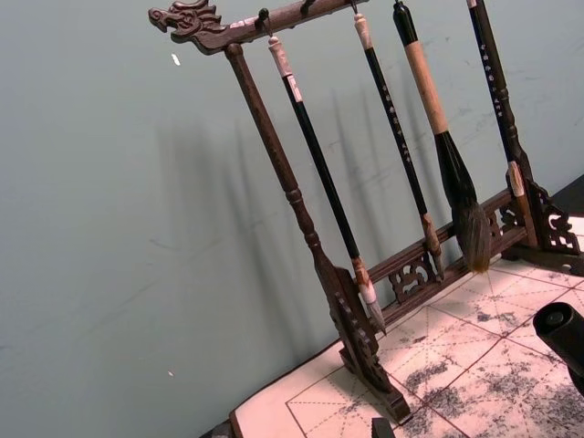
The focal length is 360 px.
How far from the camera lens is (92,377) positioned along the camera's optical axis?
0.337m

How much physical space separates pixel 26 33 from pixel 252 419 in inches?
14.45

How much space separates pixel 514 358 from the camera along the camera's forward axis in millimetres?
263

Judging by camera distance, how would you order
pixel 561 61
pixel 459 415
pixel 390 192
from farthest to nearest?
1. pixel 561 61
2. pixel 390 192
3. pixel 459 415

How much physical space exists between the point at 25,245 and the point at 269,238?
21.6 centimetres

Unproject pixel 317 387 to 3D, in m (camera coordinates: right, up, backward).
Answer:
(0.020, -0.152, -0.312)

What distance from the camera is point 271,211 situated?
0.372m

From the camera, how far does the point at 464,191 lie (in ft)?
0.980

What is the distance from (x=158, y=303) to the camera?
0.347m

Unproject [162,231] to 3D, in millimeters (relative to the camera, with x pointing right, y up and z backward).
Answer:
(-123, -17, -339)

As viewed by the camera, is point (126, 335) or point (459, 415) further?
point (126, 335)

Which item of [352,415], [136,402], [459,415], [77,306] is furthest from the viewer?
[136,402]

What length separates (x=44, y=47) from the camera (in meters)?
0.289

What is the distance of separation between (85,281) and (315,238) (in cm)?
21.7

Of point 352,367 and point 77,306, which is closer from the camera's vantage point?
point 352,367

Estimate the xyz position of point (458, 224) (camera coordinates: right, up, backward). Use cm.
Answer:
(14.1, -1.0, -30.6)

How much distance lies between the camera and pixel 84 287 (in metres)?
0.323

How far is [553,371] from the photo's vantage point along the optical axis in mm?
245

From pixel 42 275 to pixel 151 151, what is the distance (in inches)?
5.64

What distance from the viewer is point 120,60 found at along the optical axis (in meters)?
0.308

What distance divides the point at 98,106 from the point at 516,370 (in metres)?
0.389

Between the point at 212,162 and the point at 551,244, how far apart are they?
32.7 cm

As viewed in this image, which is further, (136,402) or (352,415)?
(136,402)
